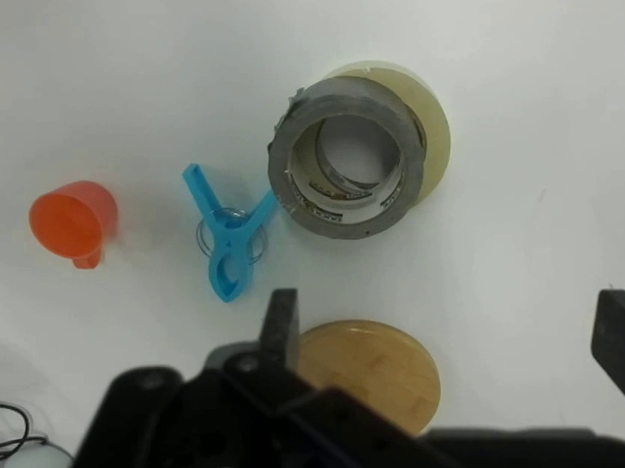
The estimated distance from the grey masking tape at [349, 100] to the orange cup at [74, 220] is 0.241 m.
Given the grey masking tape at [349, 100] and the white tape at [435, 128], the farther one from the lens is the white tape.
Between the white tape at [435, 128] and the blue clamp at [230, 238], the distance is 0.184 m.
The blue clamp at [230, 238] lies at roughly 0.450 m from the camera.
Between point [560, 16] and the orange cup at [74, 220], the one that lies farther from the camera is the orange cup at [74, 220].
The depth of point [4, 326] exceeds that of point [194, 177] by 0.116 m.
